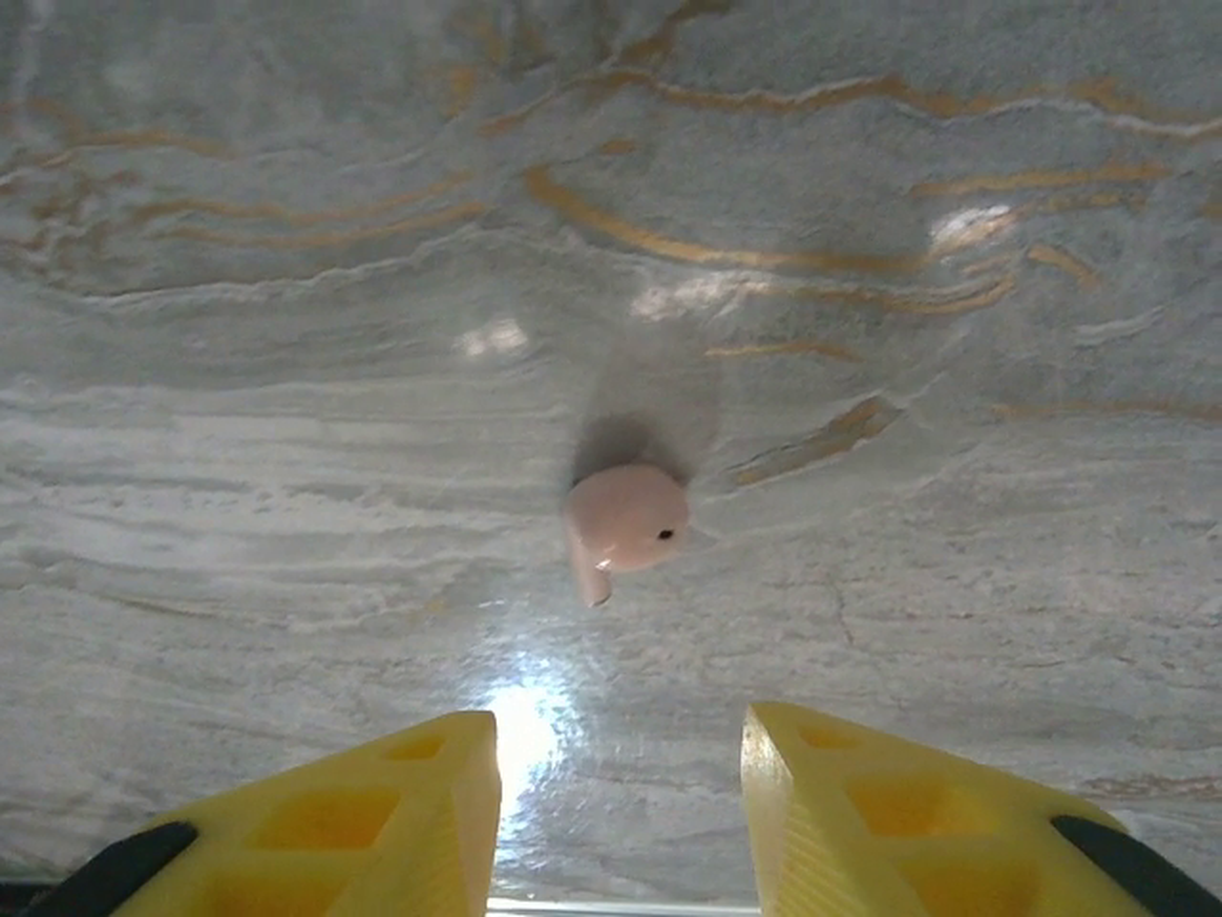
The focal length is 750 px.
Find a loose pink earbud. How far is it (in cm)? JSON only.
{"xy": [621, 522], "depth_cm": 10.1}
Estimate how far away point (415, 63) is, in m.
0.072
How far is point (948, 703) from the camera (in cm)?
14.0
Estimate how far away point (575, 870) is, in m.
0.237
